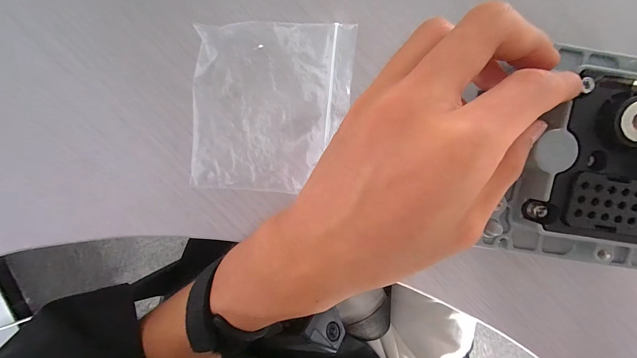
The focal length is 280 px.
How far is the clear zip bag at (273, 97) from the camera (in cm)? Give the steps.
Opposite edges: (275, 22), (275, 192)
Physical span ≈ 11.2 cm
Span in pixels = 192 − 22 = 170 px
Depth = focal length × physical span / span in pixels = 280 × 11.2 / 170 = 18.4 cm
